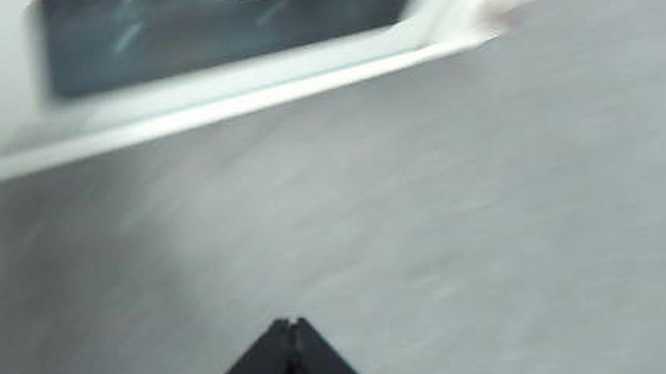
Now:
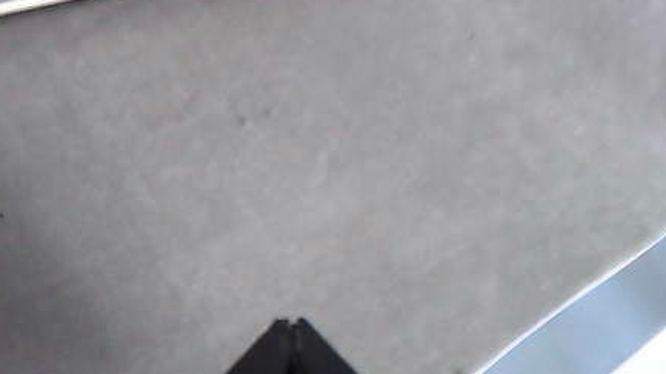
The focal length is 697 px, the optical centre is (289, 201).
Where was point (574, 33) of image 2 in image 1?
out of view
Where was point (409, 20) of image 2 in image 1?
[630, 129]
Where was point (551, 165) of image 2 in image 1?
out of view
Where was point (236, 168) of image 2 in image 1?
[414, 338]
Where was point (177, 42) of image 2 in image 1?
[346, 162]
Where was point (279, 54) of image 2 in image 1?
[467, 177]
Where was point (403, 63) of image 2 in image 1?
[624, 189]
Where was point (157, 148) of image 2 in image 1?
[319, 308]
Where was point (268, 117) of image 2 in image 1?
[454, 265]
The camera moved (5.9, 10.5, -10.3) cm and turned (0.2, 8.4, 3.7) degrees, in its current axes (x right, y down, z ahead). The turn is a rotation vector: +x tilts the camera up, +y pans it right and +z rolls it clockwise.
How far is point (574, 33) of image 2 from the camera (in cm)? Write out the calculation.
In image 1: out of view, so can't triangulate
Estimated depth ~ 72.9 cm
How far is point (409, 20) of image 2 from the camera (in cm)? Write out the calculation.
In image 1: (630, 129)
Lens distortion: small
With the camera's turn undone = (630, 129) rotated by (-0.2, -8.4, -3.7) degrees = (506, 118)
Shift in y = 118 - 20 = 98 px
Pixels from centre = 118 - 201 = -83 px
Depth = (focal length * move down - pixels from centre * move ahead) / shift = (697 * 10.5 - (-83) * (-10.3)) / 98 = (7318.5 - 854.9) / 98 = 6463.6 / 98 = 66.0 cm
